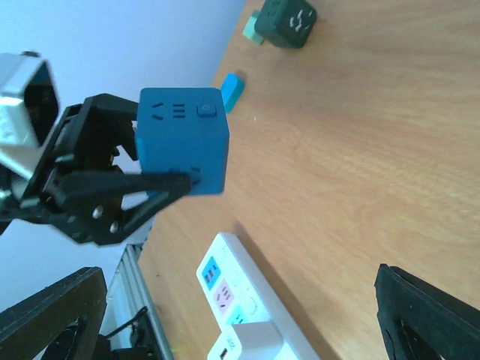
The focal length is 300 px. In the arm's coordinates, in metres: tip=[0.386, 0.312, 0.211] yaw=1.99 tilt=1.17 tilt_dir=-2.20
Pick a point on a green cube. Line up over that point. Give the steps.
Green cube: at (286, 22)
Spot straight below the gripper: (451, 307)
Error right in the image ~ -0.073 m
Error up in the image ~ 0.344 m
Image right, in the arm's axes = (cos(yaw), sin(yaw)) = (cos(1.99), sin(1.99)) = (-0.407, 0.913)
Image up, in the arm's axes = (-sin(yaw), cos(yaw)) = (-0.913, -0.407)
Move = error right * image right + error up * image up = -0.073 * (-0.407, 0.913) + 0.344 * (-0.913, -0.407) = (-0.284, -0.207) m
Goal = tip + move = (0.386, 0.312) + (-0.284, -0.207) = (0.102, 0.105) m
Length of the move = sqrt((-0.284)**2 + (-0.207)**2) = 0.351 m
Lined up already (within 0.02 m)? 0.351 >= 0.02, so no
